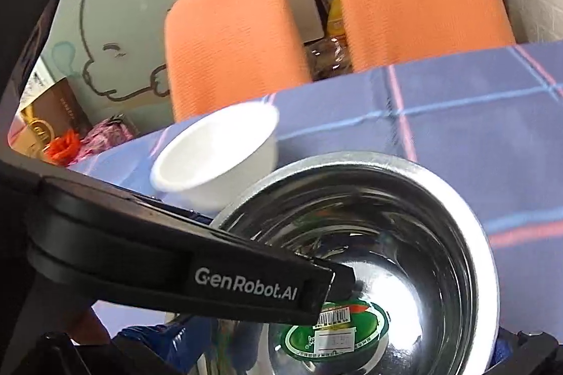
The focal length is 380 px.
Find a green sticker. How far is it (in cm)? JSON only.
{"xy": [335, 332], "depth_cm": 14.2}
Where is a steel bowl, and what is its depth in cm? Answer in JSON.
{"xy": [410, 266], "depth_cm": 14.8}
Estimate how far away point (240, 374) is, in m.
0.136
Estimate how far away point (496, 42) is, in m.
0.727
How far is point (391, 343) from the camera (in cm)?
13.8
